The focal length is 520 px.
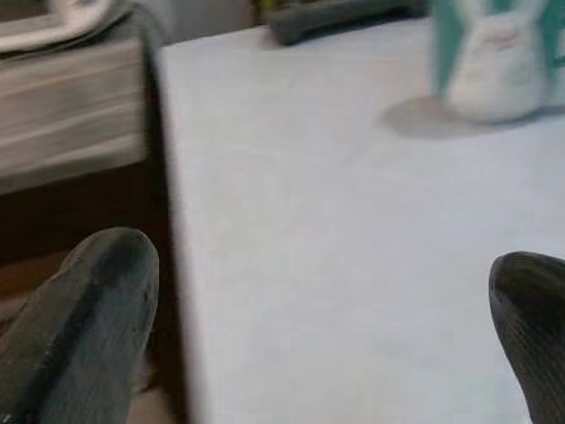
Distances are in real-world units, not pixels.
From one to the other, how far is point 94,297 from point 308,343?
5.09 inches

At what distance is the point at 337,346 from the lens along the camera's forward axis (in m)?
0.186

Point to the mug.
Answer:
[510,29]

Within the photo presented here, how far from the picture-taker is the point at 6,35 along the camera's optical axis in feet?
2.188

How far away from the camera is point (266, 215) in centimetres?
27.2

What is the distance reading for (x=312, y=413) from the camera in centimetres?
16.4

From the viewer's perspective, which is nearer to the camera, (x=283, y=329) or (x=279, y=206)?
(x=283, y=329)

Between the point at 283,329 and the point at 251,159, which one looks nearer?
the point at 283,329

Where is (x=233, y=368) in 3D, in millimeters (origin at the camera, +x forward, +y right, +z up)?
(184, -18, -57)

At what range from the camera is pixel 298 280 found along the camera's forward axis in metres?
0.222

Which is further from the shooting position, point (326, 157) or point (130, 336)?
point (326, 157)

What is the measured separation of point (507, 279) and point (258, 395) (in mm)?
107

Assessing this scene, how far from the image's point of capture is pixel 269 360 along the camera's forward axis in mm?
186

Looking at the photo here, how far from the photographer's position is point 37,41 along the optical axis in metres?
0.671

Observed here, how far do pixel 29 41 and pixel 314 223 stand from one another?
57.9 cm

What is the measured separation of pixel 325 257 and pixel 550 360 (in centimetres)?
15.7

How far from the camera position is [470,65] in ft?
0.992

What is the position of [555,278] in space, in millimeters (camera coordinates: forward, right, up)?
(80, 44, -11)
